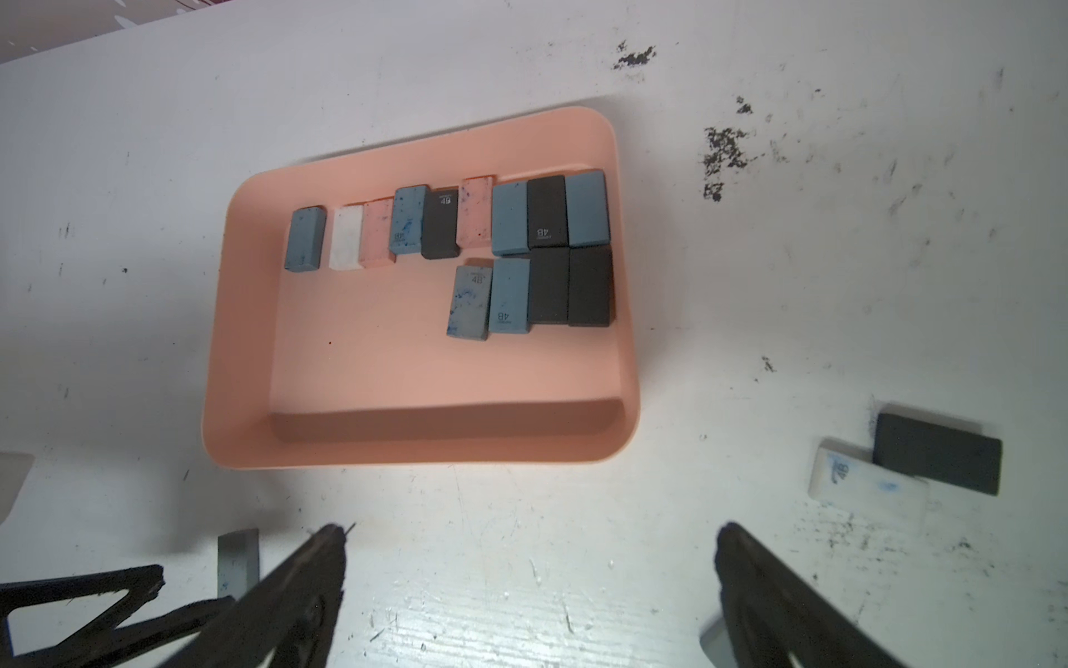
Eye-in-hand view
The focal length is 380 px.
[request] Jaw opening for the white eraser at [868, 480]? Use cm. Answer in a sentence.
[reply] That'd be about 2.4 cm.
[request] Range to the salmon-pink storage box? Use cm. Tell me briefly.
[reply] 22.2 cm, roughly.
